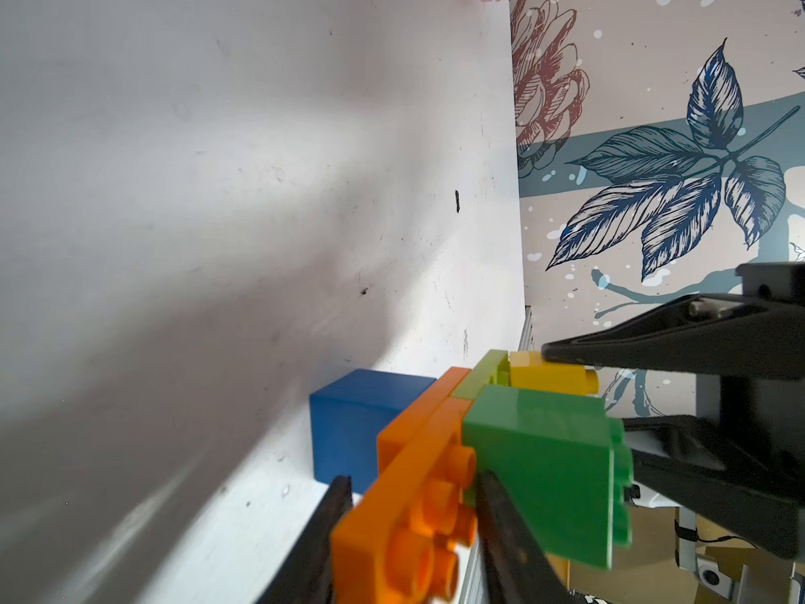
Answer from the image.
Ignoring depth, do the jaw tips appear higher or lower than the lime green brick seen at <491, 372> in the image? lower
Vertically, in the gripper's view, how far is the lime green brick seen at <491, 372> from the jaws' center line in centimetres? up 0.2 centimeters
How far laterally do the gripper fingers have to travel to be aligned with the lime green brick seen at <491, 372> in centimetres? right 3.2 centimeters
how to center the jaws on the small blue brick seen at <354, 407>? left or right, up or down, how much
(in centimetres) left 2.0 centimeters, up 0.2 centimeters
